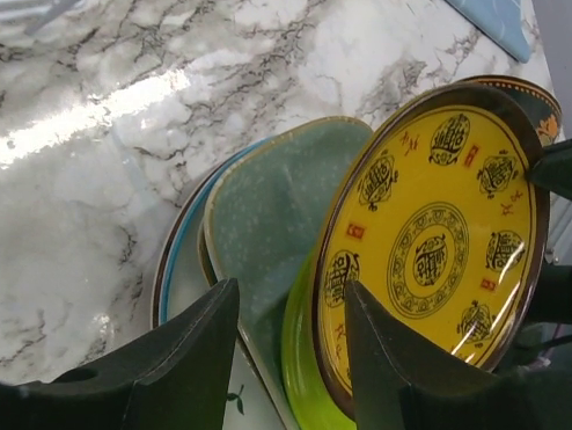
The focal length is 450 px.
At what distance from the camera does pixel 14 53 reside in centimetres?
20.5

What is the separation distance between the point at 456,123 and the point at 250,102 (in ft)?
0.452

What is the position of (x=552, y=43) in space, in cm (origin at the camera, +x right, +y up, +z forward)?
(36.8, 23.7, 61.1)

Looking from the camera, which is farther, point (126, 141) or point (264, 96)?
point (264, 96)

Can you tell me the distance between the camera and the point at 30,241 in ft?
0.664

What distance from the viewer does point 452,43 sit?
44.4 centimetres

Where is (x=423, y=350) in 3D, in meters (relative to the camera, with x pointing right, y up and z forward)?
(0.026, -0.026, 0.085)

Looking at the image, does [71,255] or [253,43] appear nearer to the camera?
[71,255]

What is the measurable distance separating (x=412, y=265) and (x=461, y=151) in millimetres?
55

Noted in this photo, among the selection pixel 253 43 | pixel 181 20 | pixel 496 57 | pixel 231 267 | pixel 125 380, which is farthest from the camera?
pixel 496 57

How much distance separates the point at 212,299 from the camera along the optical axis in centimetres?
12.2

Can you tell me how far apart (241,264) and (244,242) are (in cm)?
1.0

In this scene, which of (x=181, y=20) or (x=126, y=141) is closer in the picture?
(x=126, y=141)

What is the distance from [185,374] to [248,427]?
18.0cm

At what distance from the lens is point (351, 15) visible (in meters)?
0.349

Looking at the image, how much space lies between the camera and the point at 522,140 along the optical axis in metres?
0.204

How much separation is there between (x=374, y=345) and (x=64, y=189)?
0.176 metres

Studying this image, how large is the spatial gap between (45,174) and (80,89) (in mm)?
44

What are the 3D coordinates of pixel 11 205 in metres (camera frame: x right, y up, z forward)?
(-0.118, 0.004, 0.199)

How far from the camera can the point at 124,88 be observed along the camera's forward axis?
9.22 inches

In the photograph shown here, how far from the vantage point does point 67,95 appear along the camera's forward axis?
8.55 inches

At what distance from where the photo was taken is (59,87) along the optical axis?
215 millimetres

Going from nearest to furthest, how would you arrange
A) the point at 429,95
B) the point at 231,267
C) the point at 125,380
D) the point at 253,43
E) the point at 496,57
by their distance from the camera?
the point at 125,380
the point at 429,95
the point at 231,267
the point at 253,43
the point at 496,57
